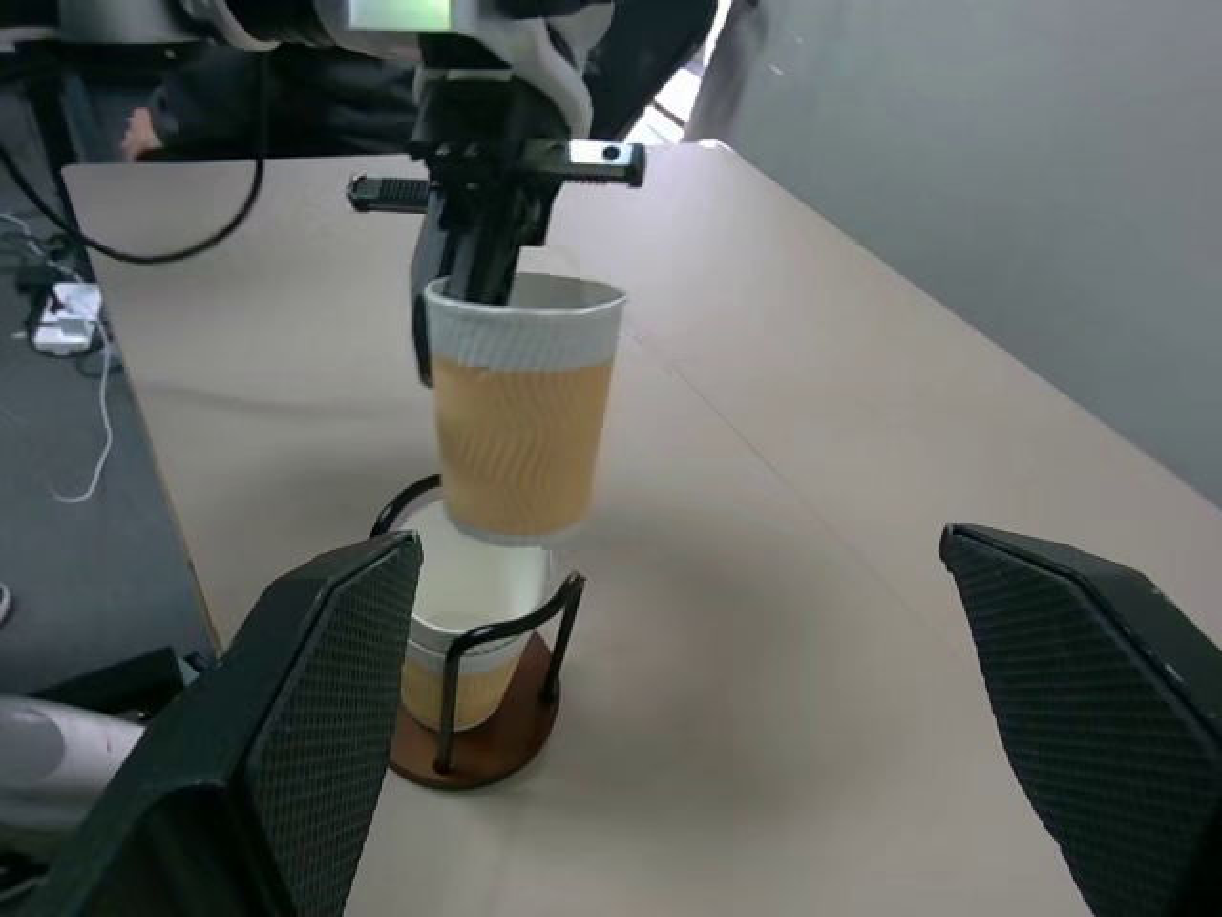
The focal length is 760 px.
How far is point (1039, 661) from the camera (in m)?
0.08
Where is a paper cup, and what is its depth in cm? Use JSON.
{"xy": [520, 367], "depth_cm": 24.3}
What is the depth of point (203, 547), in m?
0.43
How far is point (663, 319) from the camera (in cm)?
71.4
